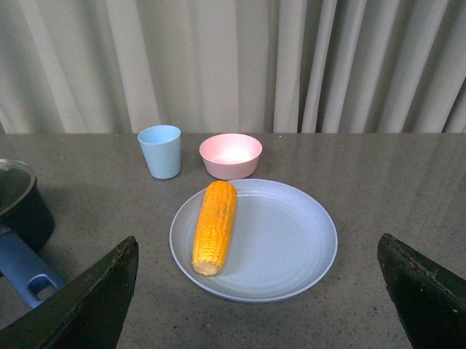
(1) Can you estimate how wide the corn actually is? No need to be exact. Write numbers in words.
Solution: forty-eight millimetres
(2) Let me know the depth of the corn. No need to be exact. Write numbers in words.
Solution: three hundred seventy-six millimetres
(3) What distance separates the plate from the camera? No need to be exact. Write numbers in words.
Solution: three hundred ninety-seven millimetres
(4) Roughly how far is the corn located at (215, 226) from the plate located at (291, 247) in the actual scene? No need to be exact. Write numbers in words.
Solution: one hundred nine millimetres
